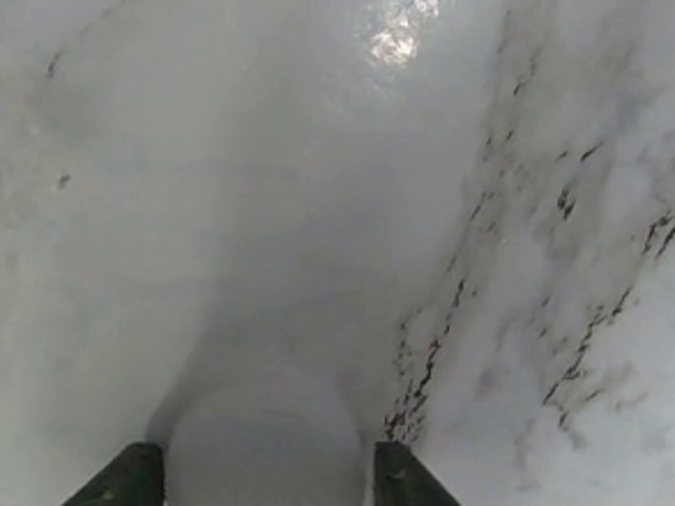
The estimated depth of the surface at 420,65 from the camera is 14 centimetres.
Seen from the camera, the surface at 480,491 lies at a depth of 16 centimetres.
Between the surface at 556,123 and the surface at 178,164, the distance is 6 centimetres.
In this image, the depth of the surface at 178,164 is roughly 14 centimetres.
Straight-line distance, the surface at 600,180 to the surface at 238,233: 6 centimetres.
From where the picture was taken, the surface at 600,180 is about 14 centimetres away.
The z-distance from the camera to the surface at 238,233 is 14 centimetres.
